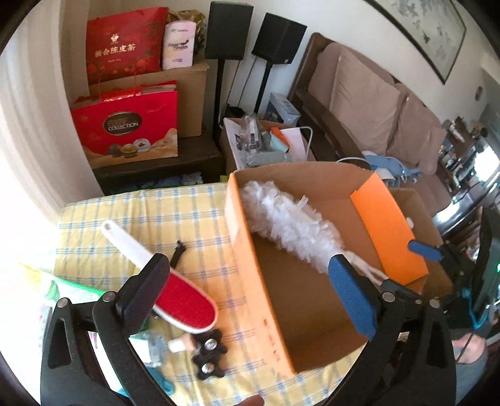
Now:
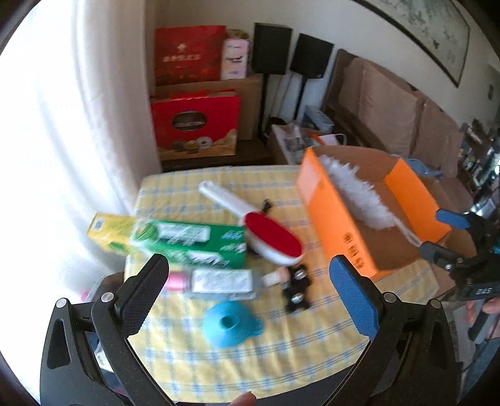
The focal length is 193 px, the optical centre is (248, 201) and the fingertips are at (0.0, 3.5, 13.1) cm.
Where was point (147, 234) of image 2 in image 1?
[52, 292]
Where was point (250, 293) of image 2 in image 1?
[150, 363]
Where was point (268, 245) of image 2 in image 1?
[168, 312]
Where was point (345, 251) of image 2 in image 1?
[265, 334]
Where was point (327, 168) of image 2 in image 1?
[254, 207]
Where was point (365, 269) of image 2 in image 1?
[281, 366]
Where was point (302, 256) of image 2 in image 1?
[215, 322]
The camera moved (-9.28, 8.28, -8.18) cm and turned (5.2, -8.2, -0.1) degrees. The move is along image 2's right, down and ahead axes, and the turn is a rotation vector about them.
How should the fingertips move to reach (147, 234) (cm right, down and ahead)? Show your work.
Match in image 1: (52, 292)
Lens distortion: too large to triangulate
Depth by eye ~ 22.2 cm
Right of the camera ~ -13.0 cm
Down from the camera ~ 4.2 cm
From the fingertips = (right, down, depth) - fingertips = (-13.0, 4.2, 22.2) - (0.0, 3.5, 13.1) = (-13.0, 0.7, 9.1) cm
Is that point where the fingertips would close? no
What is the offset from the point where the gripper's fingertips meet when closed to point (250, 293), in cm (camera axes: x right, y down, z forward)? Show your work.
Match in image 1: (150, 363)
Lens distortion: too large to triangulate
Depth by eye ~ 21.8 cm
Right of the camera ~ 0.3 cm
Down from the camera ~ 11.2 cm
From the fingertips = (right, down, depth) - fingertips = (0.3, 11.2, 21.8) - (0.0, 3.5, 13.1) = (0.3, 7.7, 8.7) cm
Is that point where the fingertips would close? no
